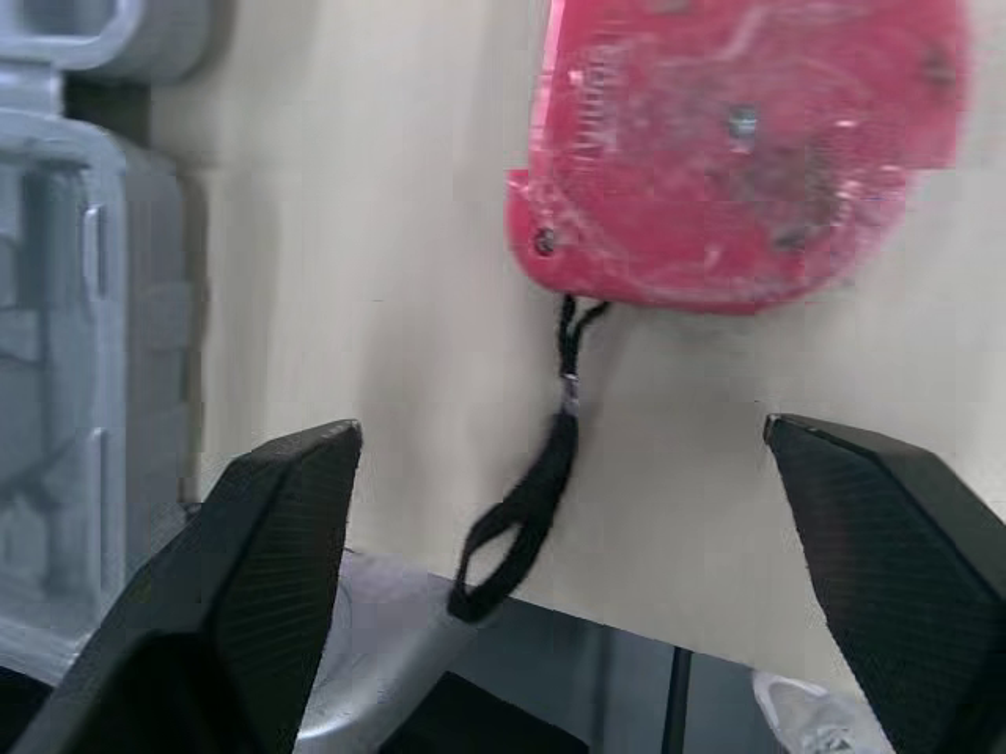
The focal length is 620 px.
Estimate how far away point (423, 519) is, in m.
0.126
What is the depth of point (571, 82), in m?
0.092
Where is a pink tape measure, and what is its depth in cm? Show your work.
Pixel: (728, 148)
Endpoints: (530, 157), (951, 157)
Size in pixels = 951 - 530 = 421 px
Actual size ≈ 5.7 cm
Depth = focal length · actual size / size in pixels = 620 · 5.7 / 421 = 8.4 cm
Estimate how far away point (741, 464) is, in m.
0.107
